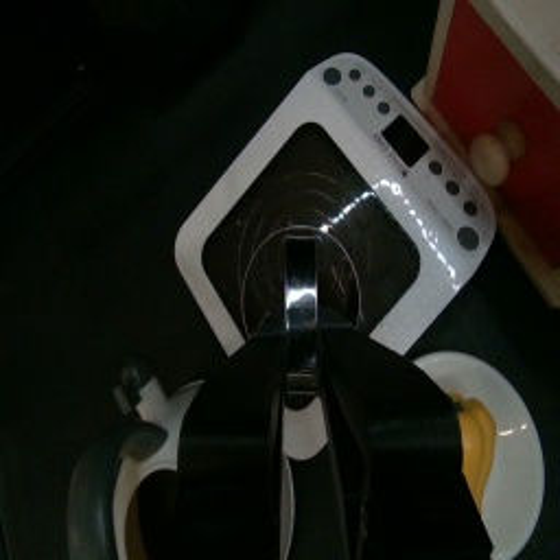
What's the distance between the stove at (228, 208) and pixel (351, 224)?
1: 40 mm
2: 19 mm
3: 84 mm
3: 84 mm

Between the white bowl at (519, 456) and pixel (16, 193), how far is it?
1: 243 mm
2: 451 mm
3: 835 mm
2: 451 mm

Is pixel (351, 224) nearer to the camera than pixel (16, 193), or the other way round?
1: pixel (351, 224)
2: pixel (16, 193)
1: pixel (351, 224)

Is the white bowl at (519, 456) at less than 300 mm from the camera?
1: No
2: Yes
2: Yes

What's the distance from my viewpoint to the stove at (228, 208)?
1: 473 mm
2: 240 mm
2: 240 mm

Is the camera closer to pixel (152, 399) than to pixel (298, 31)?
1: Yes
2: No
1: Yes

